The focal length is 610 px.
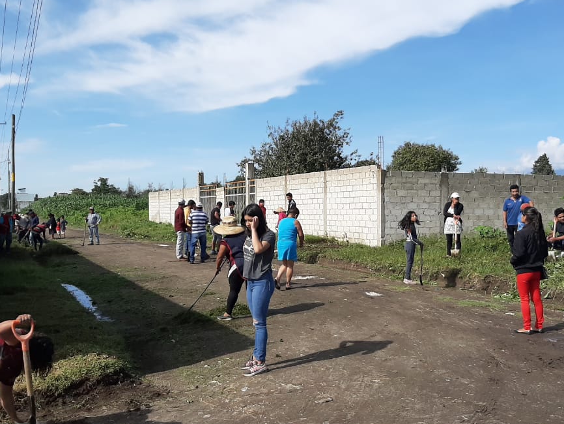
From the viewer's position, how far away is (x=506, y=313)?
31.9ft

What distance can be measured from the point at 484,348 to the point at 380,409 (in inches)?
105

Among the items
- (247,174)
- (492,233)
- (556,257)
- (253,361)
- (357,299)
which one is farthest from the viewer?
(247,174)

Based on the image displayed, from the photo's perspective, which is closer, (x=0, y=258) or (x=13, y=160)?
(x=0, y=258)

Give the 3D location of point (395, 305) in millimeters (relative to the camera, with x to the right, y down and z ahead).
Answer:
(1966, 1617, 10310)

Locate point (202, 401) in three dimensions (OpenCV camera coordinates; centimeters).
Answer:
(-76, 184, 590)

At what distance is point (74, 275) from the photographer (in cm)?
1604

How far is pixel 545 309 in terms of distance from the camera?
1021cm

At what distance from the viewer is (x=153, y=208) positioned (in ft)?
153

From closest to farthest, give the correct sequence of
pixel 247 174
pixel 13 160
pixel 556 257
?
pixel 556 257 < pixel 247 174 < pixel 13 160

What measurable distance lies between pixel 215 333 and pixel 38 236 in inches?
762

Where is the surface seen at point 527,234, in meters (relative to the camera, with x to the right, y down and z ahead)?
(3.30, 0.30, 7.92)

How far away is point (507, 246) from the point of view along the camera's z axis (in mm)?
15627

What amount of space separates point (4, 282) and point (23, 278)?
1.14 meters

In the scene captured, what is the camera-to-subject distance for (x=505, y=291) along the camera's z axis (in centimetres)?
1170

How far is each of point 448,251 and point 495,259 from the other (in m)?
1.51

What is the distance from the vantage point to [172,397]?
609 centimetres

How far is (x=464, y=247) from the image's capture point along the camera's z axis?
16.0 metres

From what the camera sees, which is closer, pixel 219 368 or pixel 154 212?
pixel 219 368

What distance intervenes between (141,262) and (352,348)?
1196 cm

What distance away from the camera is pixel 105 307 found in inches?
441

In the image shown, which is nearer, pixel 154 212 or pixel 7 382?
pixel 7 382

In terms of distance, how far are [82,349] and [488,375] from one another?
14.9 ft
